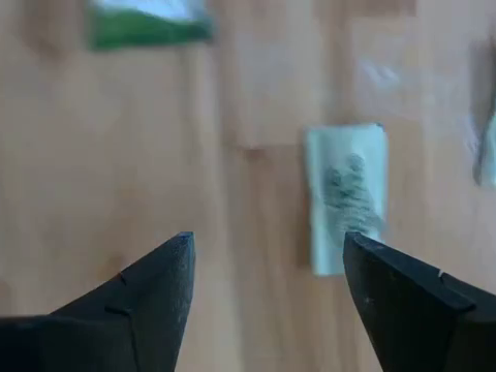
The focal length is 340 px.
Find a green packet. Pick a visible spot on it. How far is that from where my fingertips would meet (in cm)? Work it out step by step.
Where the fingertips would meet: pixel (273, 244), depth ≈ 10.9 cm
Green packet: pixel (129, 22), depth ≈ 12.7 cm
Forward = object depth − fingertip depth = 12.7 − 10.9 = 1.8 cm
Right of the fingertips ≈ -5.3 cm
Down from the fingertips ≈ -8.2 cm
Straight-line distance = √(forward² + right² + down²) = √(1.8² + (-5.3)² + (-8.2)²) = 9.9 cm
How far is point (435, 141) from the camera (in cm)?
14.3
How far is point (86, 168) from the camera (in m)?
0.135
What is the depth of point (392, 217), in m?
0.144
